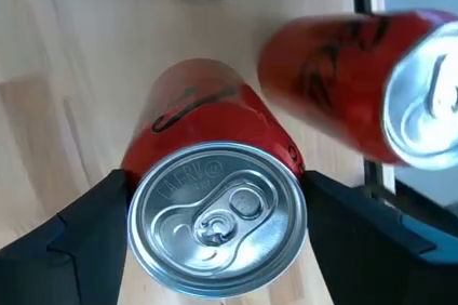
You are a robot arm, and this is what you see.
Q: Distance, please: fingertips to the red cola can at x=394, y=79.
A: 7.1 cm
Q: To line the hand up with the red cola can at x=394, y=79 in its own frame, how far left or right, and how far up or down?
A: 6.1 cm to the right and 2.7 cm up
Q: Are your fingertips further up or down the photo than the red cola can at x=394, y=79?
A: down
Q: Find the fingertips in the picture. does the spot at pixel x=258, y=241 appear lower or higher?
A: lower
